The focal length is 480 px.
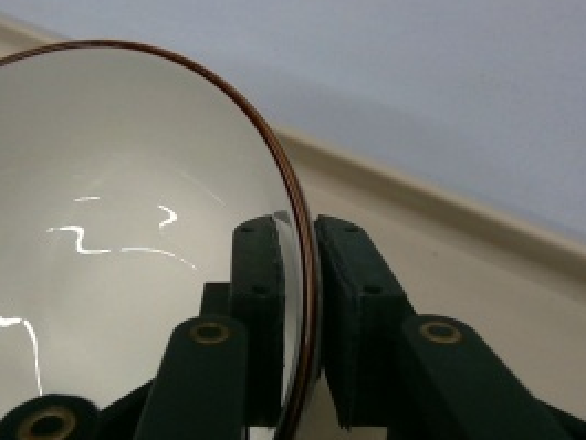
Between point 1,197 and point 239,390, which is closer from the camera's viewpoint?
point 239,390

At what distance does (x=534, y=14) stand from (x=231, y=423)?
0.531 ft

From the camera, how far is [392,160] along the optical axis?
0.485 ft

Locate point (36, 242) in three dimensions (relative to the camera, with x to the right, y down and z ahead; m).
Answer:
(-0.071, 0.006, 0.128)

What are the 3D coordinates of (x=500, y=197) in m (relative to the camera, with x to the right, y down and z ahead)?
(0.057, -0.006, 0.137)

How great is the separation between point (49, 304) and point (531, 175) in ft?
0.462

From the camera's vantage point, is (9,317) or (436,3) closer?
(9,317)

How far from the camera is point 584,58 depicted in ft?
0.492

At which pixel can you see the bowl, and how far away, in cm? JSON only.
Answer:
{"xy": [38, 273], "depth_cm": 13.1}

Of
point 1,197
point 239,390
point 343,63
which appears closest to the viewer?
point 239,390

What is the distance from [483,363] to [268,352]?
29 mm

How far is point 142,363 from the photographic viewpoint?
12.8cm

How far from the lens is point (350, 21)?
6.81 inches

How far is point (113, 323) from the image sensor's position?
0.131 m

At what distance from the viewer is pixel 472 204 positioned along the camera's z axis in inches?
5.06

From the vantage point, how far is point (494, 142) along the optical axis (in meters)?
0.144

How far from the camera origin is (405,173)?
0.476 feet

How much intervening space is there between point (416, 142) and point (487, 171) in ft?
0.071
